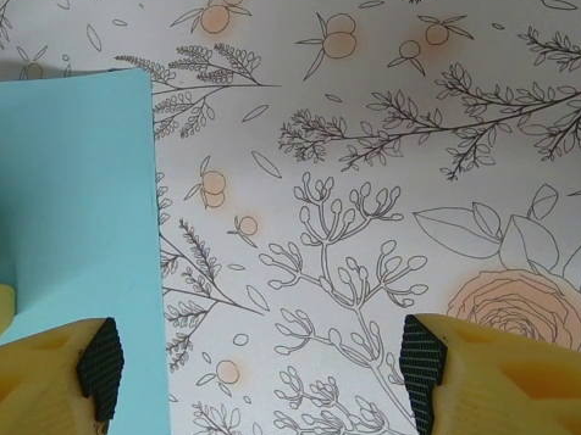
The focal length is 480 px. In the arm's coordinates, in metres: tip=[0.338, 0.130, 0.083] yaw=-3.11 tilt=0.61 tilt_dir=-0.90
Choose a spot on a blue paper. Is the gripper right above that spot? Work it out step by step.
Blue paper: pixel (55, 200)
Where the gripper would land: (342, 270)
Gap right in the picture: about -0.117 m
Gap up in the picture: about 0.024 m
Picture right, in the arm's axes = (cos(yaw), sin(yaw)) = (cos(-3.11), sin(-3.11)) = (-1.000, -0.032)
Picture up, in the arm's axes = (-sin(yaw), cos(yaw)) = (0.032, -1.000)
Move = gap right * picture right + gap up * picture up = -0.117 * (-1.000, -0.032) + 0.024 * (0.032, -1.000) = (0.118, -0.020) m
Target = tip + move = (0.338, 0.130) + (0.118, -0.020) = (0.456, 0.110) m
Distance to move = sqrt(0.118^2 + (-0.020)^2) = 0.120 m
Lined up (within 0.02 m)? 0.120 >= 0.02, so no
